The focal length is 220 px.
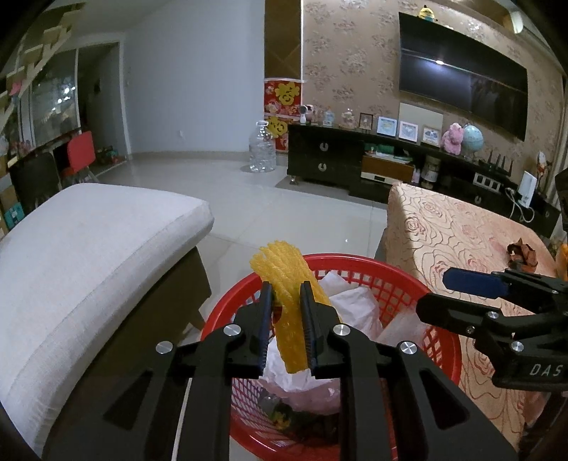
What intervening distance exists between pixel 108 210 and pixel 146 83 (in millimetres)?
2798

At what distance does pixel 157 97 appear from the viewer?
1.98m

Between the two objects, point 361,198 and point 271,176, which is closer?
point 361,198

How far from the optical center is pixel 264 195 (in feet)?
4.67

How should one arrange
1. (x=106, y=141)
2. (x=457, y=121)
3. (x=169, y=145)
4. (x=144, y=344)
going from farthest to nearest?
(x=106, y=141) > (x=169, y=145) > (x=457, y=121) > (x=144, y=344)

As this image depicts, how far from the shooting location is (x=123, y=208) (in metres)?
0.39

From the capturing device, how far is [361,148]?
1251mm

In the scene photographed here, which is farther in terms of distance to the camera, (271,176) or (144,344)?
(271,176)

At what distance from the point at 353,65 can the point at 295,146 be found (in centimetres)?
86.8

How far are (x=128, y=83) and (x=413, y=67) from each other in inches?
134.94

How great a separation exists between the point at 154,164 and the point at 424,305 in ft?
9.28

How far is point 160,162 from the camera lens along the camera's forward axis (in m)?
2.24

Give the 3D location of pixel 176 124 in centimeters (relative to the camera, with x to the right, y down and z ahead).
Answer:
(-126.8, -131.1, 211.7)

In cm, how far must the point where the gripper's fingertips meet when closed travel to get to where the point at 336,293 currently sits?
10.8

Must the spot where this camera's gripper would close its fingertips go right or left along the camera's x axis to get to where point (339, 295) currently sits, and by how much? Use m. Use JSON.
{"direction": "right", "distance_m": 0.057}

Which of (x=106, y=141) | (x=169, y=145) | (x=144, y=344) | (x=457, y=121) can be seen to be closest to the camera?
(x=144, y=344)

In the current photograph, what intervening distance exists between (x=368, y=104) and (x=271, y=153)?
0.91 metres

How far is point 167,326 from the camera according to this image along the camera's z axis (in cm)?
40.4

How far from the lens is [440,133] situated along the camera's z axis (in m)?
1.03

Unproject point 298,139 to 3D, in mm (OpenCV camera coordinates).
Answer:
(93, -633, 1336)

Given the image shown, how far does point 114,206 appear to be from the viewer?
39.4cm

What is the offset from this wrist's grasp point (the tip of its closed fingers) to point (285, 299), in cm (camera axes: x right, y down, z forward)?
(0.1, 0.0, -1.3)

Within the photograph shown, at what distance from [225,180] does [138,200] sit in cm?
129.4

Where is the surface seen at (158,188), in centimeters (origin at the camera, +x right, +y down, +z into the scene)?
(-105.0, -39.5, 159.2)

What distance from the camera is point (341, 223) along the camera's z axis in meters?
1.16

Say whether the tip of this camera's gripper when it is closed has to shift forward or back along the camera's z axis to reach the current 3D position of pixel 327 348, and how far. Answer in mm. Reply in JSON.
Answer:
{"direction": "back", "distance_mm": 59}

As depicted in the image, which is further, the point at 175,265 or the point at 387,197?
the point at 387,197
